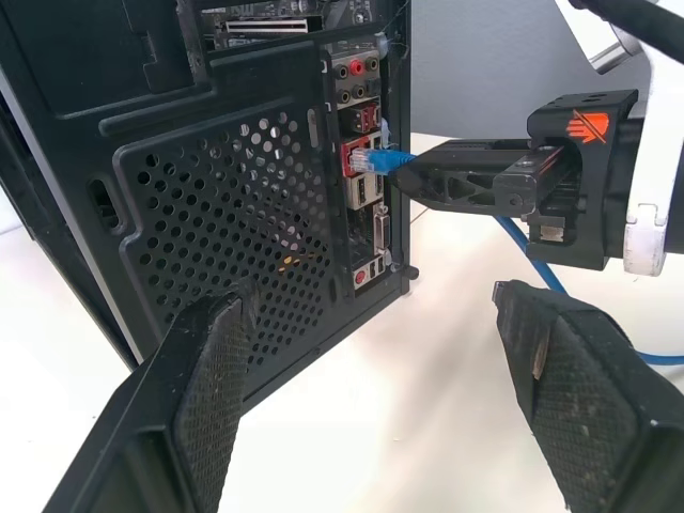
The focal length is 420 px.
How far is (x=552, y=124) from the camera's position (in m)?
0.14

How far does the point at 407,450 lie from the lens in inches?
8.59

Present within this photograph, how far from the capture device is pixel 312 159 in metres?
0.21

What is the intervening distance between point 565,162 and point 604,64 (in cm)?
3.2

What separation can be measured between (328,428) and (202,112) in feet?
0.57

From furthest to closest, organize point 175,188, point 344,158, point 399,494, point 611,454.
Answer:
point 344,158, point 399,494, point 175,188, point 611,454

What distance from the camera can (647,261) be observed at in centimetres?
13.4

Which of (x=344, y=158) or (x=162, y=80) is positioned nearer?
(x=162, y=80)

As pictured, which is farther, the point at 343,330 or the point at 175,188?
the point at 343,330

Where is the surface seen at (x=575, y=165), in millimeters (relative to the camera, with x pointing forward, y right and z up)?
(147, 82, 34)

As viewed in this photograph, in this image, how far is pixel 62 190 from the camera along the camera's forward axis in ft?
0.46

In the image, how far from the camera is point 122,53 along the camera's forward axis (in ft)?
0.46

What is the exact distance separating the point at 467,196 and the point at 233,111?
0.10 m

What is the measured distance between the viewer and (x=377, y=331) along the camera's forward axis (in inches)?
11.64

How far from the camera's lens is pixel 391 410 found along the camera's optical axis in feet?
0.79

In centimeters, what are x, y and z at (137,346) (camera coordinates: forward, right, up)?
(18.0, -8.9, -3.7)

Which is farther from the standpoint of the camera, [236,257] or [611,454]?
[236,257]

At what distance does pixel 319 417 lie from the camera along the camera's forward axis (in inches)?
9.50

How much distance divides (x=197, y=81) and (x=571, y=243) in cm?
15.3

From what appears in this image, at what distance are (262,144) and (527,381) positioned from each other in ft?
0.49

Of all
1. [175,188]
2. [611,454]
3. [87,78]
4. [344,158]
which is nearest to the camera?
[611,454]

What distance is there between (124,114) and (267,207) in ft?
0.24

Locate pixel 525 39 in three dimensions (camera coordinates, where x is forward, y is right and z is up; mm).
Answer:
(649, 286, 350)
